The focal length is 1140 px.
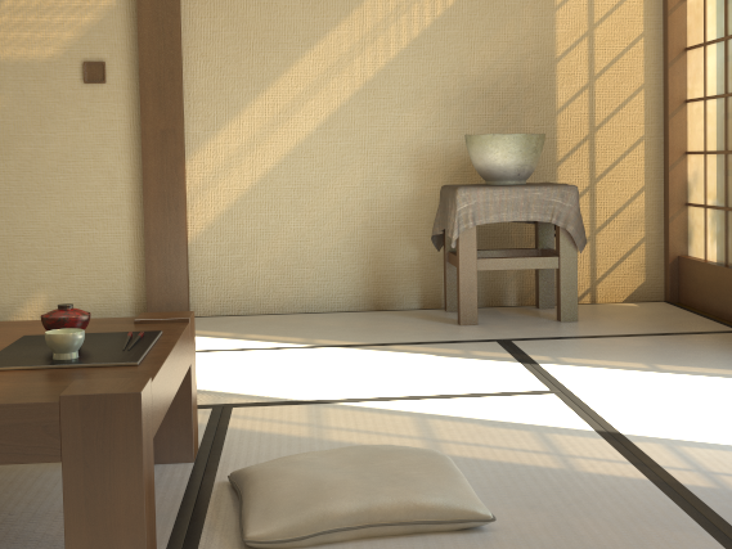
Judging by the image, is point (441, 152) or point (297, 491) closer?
point (297, 491)

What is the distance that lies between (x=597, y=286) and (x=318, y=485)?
3.53 m

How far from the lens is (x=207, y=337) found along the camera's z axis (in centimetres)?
473

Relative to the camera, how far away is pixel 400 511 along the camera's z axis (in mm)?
2201

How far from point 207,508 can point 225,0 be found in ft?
11.2

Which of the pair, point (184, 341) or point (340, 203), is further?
point (340, 203)

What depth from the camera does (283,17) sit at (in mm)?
5339

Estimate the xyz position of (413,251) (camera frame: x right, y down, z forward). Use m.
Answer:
(0.23, -0.11, 5.49)

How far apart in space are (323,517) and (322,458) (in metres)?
0.32

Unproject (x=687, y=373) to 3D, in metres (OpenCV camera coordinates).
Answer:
(1.05, 0.32, 3.70)

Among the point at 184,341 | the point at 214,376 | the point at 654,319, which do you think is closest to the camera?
the point at 184,341

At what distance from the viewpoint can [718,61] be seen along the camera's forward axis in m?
5.00

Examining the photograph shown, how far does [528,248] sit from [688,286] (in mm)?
793

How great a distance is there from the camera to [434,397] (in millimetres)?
3439

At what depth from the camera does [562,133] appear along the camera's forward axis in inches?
216

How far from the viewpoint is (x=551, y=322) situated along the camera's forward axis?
4.91 m

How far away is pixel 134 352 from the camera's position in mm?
2290

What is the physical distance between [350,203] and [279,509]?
3338 millimetres

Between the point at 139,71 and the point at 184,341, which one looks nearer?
the point at 184,341

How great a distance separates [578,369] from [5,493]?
6.41 ft

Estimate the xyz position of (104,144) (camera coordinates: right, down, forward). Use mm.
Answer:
(-1212, -606, 5354)

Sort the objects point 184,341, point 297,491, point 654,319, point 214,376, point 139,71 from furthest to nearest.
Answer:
point 139,71, point 654,319, point 214,376, point 184,341, point 297,491

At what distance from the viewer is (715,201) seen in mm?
5096
